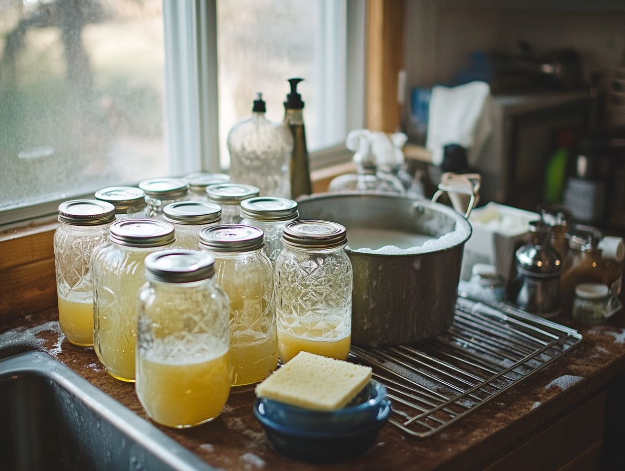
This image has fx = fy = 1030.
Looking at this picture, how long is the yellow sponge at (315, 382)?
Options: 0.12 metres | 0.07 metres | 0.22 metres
0.12 metres
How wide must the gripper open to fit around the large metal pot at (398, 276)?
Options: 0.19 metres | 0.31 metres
0.19 metres
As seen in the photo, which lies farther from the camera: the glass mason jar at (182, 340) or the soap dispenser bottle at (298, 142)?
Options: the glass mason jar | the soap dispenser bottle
the soap dispenser bottle
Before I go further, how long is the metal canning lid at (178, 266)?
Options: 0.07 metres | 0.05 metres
0.07 metres
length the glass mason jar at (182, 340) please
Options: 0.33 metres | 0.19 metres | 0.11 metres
0.19 metres
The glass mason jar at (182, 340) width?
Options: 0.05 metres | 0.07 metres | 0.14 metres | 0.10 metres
0.10 metres
